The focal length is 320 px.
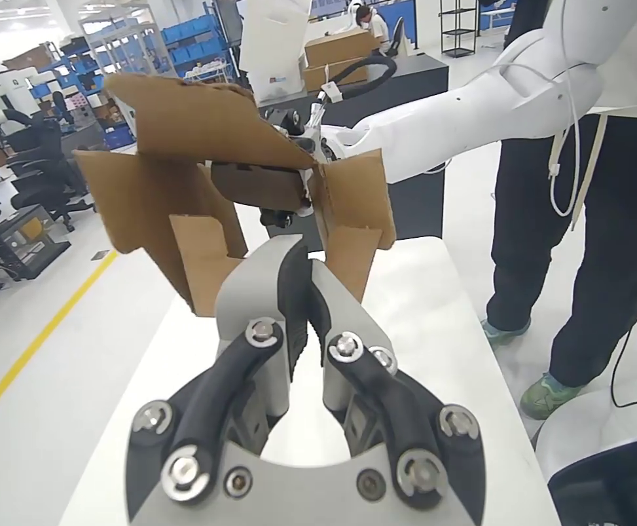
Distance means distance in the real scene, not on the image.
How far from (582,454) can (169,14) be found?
27.018ft

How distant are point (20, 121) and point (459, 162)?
4.480 metres

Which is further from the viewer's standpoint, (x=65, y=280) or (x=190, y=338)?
(x=65, y=280)

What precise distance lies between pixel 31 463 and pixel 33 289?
154.0cm

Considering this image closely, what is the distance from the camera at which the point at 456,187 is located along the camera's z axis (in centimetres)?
213.5

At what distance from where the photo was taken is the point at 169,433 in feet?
0.227

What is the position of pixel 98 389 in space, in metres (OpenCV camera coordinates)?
(-1.015, 0.583, 1.358)

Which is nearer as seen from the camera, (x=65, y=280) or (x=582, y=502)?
(x=582, y=502)

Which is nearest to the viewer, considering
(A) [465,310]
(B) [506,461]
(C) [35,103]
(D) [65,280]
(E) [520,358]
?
(B) [506,461]

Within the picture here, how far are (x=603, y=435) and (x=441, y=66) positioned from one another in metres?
1.034

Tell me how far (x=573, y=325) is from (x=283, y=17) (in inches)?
49.68

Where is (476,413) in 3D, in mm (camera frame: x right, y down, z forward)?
(197, 186, 388)

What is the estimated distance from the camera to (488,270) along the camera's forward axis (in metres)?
1.493

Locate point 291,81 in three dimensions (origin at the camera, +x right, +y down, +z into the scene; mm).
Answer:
(-94, -637, 1086)

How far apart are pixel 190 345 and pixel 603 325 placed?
0.985m

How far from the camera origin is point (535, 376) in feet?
3.511

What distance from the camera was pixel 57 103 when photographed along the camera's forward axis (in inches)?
140.41

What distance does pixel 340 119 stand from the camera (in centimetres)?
105.1

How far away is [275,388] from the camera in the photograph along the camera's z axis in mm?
91

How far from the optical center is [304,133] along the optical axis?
0.240 meters

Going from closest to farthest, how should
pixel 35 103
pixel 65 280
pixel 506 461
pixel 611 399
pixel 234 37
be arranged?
pixel 506 461 < pixel 611 399 < pixel 65 280 < pixel 35 103 < pixel 234 37

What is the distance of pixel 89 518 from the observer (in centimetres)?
36.8
